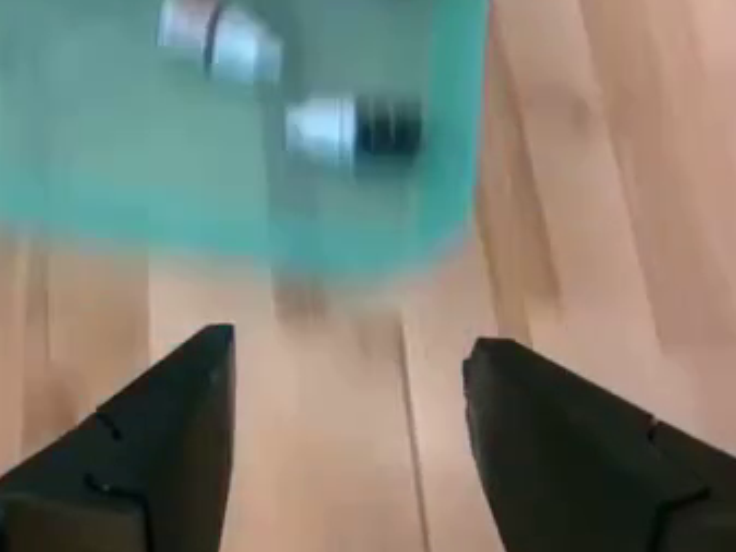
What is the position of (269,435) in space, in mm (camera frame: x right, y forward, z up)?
(-34, 239, -54)

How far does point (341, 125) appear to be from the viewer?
0.876ft

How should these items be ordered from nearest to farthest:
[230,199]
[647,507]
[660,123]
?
[647,507], [230,199], [660,123]

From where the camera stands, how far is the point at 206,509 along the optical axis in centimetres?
8.5

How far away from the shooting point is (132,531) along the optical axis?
0.185 feet

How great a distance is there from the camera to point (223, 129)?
26.7 centimetres

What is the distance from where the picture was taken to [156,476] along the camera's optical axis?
0.063 metres

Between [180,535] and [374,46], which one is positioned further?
[374,46]

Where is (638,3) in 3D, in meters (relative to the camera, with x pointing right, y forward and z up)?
(0.111, 0.299, 0.113)

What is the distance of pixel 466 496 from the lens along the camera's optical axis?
240 millimetres

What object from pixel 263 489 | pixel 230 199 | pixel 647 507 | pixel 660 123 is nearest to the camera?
pixel 647 507

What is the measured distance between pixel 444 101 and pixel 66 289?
16.0 centimetres

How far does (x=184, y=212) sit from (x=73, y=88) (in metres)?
0.071

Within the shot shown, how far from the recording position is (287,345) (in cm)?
24.8

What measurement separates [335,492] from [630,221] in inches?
5.73

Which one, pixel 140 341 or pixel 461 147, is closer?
pixel 140 341

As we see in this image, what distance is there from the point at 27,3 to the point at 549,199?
22.4cm

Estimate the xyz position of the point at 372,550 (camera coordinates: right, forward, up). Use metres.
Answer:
(0.001, 0.233, -0.088)

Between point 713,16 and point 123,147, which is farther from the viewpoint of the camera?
point 713,16

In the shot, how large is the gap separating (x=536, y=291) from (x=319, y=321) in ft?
0.257

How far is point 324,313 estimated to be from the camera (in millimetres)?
252

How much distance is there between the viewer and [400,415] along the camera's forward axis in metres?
0.245

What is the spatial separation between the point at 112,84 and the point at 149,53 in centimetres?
2.0
